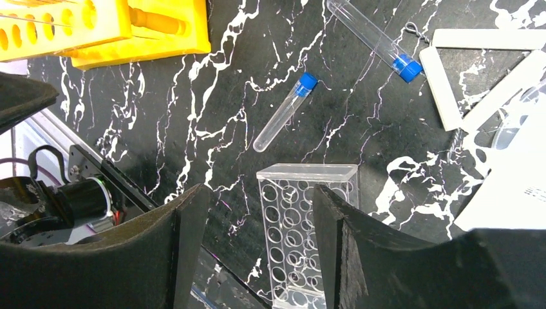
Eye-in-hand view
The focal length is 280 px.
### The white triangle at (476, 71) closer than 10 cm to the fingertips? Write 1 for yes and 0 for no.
0

